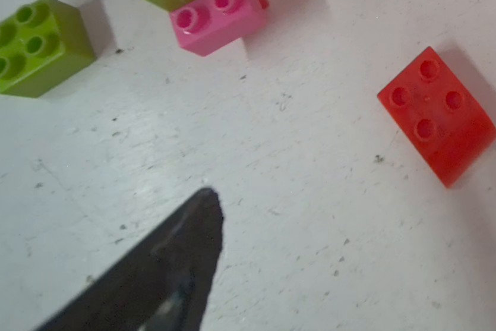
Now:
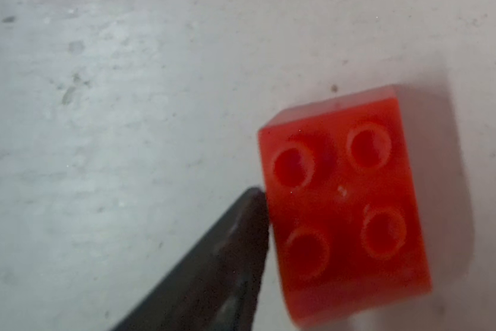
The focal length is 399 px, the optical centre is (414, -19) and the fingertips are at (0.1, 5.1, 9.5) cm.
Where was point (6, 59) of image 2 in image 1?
[246, 97]
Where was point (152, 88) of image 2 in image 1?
[323, 88]
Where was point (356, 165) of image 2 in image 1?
[427, 79]
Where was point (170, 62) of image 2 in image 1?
[329, 72]
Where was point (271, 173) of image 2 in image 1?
[390, 103]
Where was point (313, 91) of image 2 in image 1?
[404, 64]
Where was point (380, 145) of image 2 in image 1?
[433, 65]
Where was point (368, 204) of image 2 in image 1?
[440, 93]
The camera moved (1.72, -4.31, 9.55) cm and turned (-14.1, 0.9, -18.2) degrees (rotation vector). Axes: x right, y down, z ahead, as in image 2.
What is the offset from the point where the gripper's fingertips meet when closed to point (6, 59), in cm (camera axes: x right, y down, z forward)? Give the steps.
In image 1: (246, 97)
Lens distortion: small
With the camera's turn undone = (246, 97) rotated by (14.1, -0.9, 18.2) degrees = (231, -60)
Shift in x = 231 - 6 = 225 px
Pixels from centre = 231 - 414 = -183 px
Depth = (focal length * move right - pixels from centre * move ahead) / shift = (399 * 1.72 - (-183) * 9.55) / 225 = (686.28 - (-1747.65)) / 225 = 2433.93 / 225 = 10.8 cm
Right of the camera = (x - centre x) * depth / focal length = (6 - 414) * 10.8 / 399 = -11.0 cm
Down from the camera = (y - centre y) * depth / focal length = (59 - (-19)) * 10.8 / 399 = 2.1 cm
Offset = (right, down, depth) - fingertips = (-11.0, 2.1, 10.8) - (0.1, 5.1, 9.5) = (-11.1, -3.0, 1.3) cm
Between the fingers? no
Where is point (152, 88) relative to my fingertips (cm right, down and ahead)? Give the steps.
In image 1: (323, 88)
Lens distortion: small
With the camera's turn undone = (323, 88) rotated by (14.1, -0.9, 18.2) degrees = (306, -44)
Shift in x = 306 - 152 = 154 px
Pixels from centre = 306 - 414 = -108 px
Depth = (focal length * move right - pixels from centre * move ahead) / shift = (399 * 1.72 - (-108) * 9.55) / 154 = (686.28 - (-1031.4)) / 154 = 1717.68 / 154 = 11.2 cm
Right of the camera: about -7.3 cm
Down from the camera: about 2.8 cm
Offset = (right, down, depth) - fingertips = (-7.3, 2.8, 11.2) - (0.1, 5.1, 9.5) = (-7.4, -2.3, 1.7) cm
Between the fingers? no
